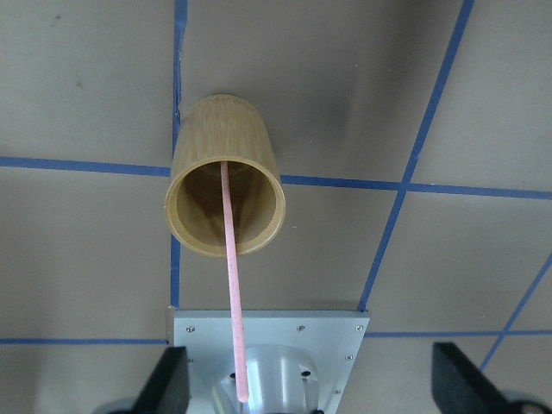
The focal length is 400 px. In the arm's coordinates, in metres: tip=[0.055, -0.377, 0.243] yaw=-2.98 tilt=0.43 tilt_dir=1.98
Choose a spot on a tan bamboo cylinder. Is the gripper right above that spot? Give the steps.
Tan bamboo cylinder: at (222, 127)
Going straight down, the gripper lands at: (272, 197)
Gap right in the image ≈ -0.029 m
Gap up in the image ≈ 0.037 m
Image right, in the arm's axes = (cos(yaw), sin(yaw)) = (cos(-2.98), sin(-2.98)) = (-0.987, -0.161)
Image up, in the arm's axes = (-sin(yaw), cos(yaw)) = (0.161, -0.987)
Move = gap right × image right + gap up × image up = -0.029 × (-0.987, -0.161) + 0.037 × (0.161, -0.987) = (0.035, -0.032) m
Target = tip + move = (0.055, -0.377) + (0.035, -0.032) = (0.090, -0.409) m
Length of the move = √(0.035² + (-0.032)²) = 0.047 m
Lined up (within 0.02 m)? 0.047 ≥ 0.02, so no
